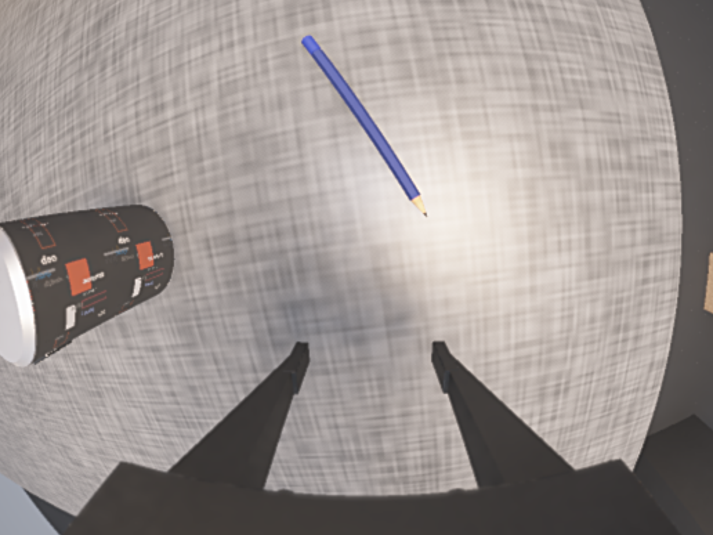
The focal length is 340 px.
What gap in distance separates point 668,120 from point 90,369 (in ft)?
1.714

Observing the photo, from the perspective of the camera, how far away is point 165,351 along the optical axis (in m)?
0.218

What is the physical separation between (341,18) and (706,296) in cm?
184.3

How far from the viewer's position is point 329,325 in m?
0.203

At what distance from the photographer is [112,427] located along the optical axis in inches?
9.66

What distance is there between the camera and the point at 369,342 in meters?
0.204

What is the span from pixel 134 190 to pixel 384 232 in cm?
17.4

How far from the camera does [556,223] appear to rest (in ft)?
0.589

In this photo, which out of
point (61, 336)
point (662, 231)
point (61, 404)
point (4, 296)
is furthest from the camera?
point (61, 404)

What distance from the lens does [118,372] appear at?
8.99 inches

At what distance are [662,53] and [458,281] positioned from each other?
1636 mm

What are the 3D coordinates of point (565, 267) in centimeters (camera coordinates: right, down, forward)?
(13.2, -0.2, 18.4)

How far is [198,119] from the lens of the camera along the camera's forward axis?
0.183m

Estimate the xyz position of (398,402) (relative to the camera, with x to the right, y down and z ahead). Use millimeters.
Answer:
(28, 91, 211)

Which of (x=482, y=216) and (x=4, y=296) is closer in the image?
(x=4, y=296)

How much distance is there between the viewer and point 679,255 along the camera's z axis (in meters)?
0.173

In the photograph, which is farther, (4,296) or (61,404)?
(61,404)

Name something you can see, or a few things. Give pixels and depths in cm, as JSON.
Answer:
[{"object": "can", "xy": [67, 275], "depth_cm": 10.7}, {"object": "pencil", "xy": [365, 122], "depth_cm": 17.1}]
